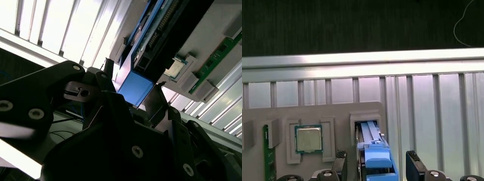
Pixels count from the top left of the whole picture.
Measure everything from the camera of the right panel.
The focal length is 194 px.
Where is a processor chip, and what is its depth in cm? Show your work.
Location: (308, 139)
Edge pixels: (307, 125), (309, 152)
Apparent size = √((309 - 307)² + (152 - 125)²) = 27 px
Actual size ≈ 3.6 cm
Depth = focal length · actual size / apparent size = 194 · 3.6 / 27 = 25.9 cm
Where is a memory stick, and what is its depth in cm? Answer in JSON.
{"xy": [268, 161], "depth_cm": 24.8}
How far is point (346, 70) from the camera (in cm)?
28.3
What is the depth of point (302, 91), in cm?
27.9
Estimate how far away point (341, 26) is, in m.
1.10
